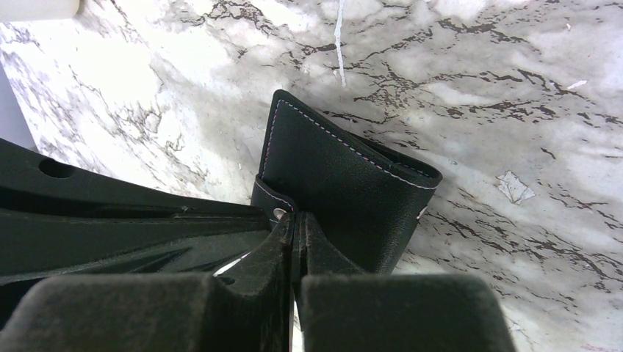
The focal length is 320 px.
As far as I can tell, the card holder at 345,183 is 125 millimetres from the camera.
As far as I can tell, the spot at pixel 557,298 is 112 millimetres from the camera.
As far as I can tell, the spot at pixel 494,100 is 99 millimetres from the camera.
